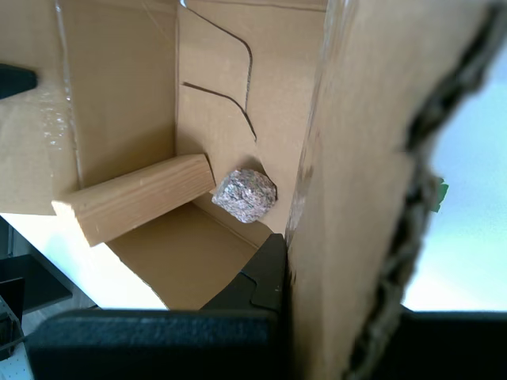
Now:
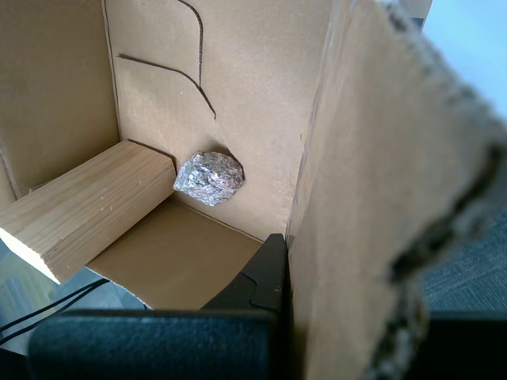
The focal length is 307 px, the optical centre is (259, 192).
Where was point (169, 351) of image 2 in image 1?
on the gripper
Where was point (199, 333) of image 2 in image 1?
on the gripper
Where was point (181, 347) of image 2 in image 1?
on the gripper
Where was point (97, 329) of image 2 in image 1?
on the gripper
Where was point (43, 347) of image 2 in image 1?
on the gripper
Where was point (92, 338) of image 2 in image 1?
on the gripper
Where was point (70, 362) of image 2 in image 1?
on the gripper
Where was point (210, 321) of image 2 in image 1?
on the gripper
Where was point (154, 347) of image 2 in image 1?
on the gripper
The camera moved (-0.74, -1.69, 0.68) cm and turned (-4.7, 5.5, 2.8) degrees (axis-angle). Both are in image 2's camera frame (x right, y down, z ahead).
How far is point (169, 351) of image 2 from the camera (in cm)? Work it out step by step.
Same point in image 1: it moves with the camera, so can't triangulate
Depth: about 3.3 cm
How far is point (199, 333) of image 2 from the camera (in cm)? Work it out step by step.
Same point in image 1: it moves with the camera, so can't triangulate
Depth: about 3.2 cm
